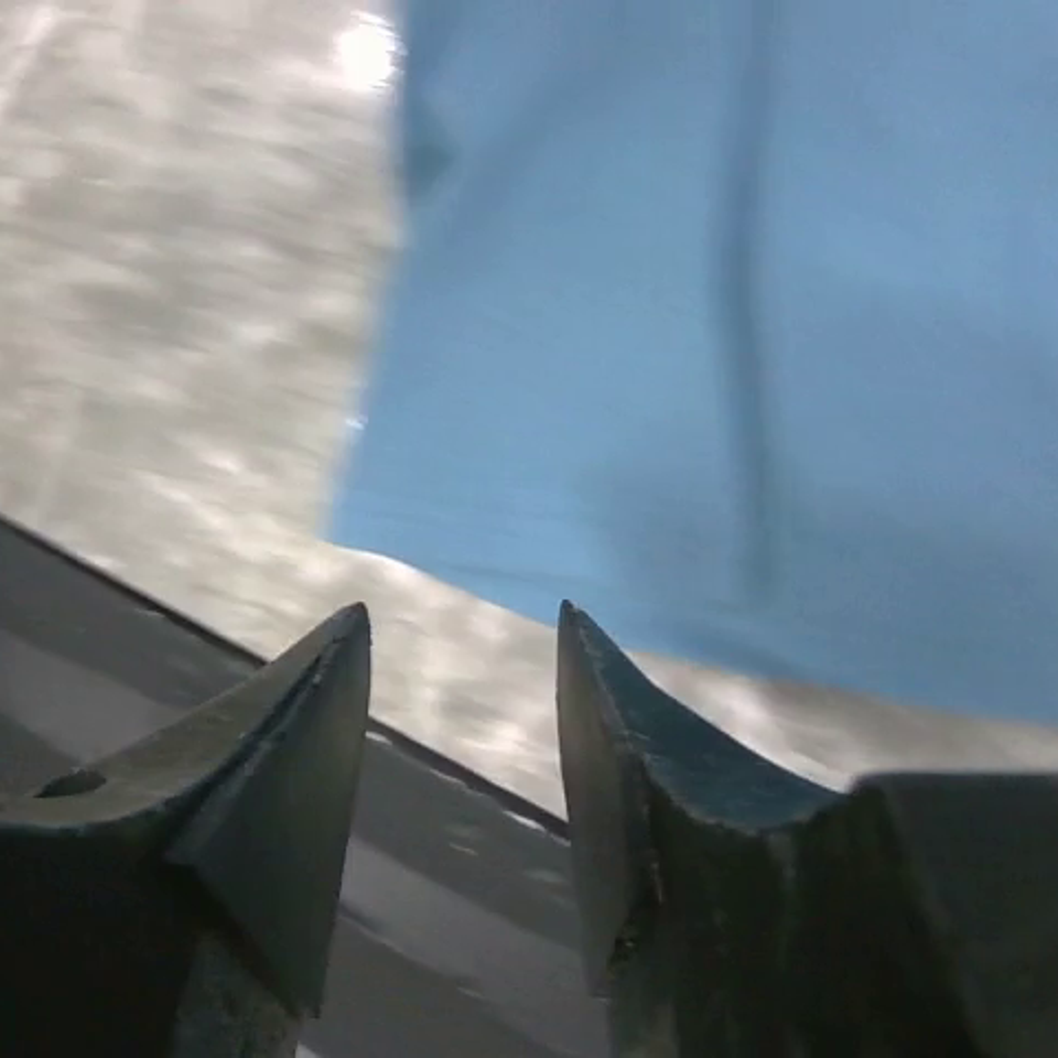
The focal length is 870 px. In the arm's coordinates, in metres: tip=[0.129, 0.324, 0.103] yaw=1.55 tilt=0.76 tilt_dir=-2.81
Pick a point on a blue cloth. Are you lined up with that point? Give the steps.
Blue cloth: at (779, 340)
Spot straight below the gripper: (584, 538)
Error right in the picture ≈ 0.048 m
Error up in the picture ≈ 0.053 m
Picture right, in the arm's axes = (cos(yaw), sin(yaw)) = (cos(1.55), sin(1.55)) = (0.021, 1.000)
Picture up, in the arm's axes = (-sin(yaw), cos(yaw)) = (-1.000, 0.021)
Move = error right × picture right + error up × picture up = 0.048 × (0.021, 1.000) + 0.053 × (-1.000, 0.021) = (-0.052, 0.049) m
Target = tip + move = (0.129, 0.324) + (-0.052, 0.049) = (0.077, 0.373) m
Length of the move = √((-0.052)² + 0.049²) = 0.071 m
Lined up (within 0.02 m)? 0.071 ≥ 0.02, so no
